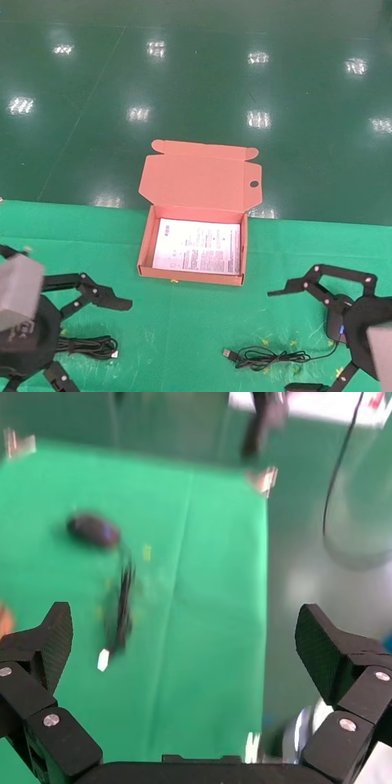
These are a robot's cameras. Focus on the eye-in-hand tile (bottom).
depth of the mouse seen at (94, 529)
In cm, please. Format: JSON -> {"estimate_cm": 62.1}
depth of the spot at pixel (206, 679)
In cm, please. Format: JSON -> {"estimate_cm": 51.7}
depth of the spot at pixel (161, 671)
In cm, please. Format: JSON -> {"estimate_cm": 51.4}
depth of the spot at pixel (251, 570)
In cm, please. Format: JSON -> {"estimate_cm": 64.9}
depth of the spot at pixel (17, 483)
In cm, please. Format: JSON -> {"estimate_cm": 70.7}
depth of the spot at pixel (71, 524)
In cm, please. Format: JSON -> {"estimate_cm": 63.1}
